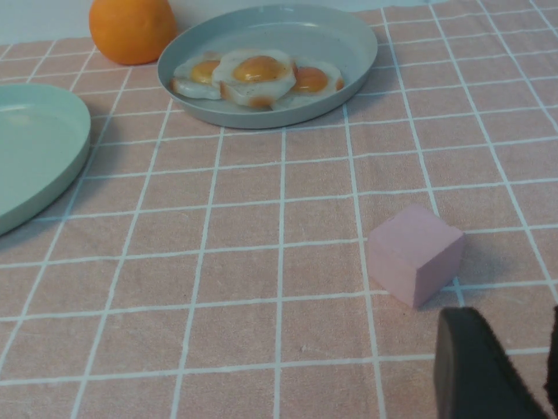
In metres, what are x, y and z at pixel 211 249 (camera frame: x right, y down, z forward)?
(-0.041, 0.024, 0.321)

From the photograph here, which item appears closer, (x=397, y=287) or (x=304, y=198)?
(x=397, y=287)

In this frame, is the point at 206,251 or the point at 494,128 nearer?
the point at 206,251

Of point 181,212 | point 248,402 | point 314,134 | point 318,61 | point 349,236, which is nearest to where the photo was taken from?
point 248,402

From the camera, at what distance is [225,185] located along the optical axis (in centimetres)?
36.4

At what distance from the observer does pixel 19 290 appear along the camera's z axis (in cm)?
31.8

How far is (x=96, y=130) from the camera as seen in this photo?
1.430 feet

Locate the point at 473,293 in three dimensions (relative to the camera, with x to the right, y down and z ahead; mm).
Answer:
(102, 44, 273)

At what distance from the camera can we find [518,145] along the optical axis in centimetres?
35.6

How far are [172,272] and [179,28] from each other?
0.334m

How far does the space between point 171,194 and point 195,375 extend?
14.3cm

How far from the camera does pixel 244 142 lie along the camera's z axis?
39.9 centimetres

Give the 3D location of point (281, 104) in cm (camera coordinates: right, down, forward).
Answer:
(0.2, -8.1, 41.1)

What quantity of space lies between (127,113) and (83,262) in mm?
165

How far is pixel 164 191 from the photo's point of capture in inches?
14.48

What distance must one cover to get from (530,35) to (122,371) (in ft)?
1.400

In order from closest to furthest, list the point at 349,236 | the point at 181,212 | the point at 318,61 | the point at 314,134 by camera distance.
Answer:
the point at 349,236 < the point at 181,212 < the point at 314,134 < the point at 318,61

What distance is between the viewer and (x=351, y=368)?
0.251 metres

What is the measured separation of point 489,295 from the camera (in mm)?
271

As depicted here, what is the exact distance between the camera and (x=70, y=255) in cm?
33.3

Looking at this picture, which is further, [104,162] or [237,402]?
[104,162]

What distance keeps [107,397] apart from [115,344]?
3.0 centimetres

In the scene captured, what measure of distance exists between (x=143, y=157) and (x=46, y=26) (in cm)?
26.4
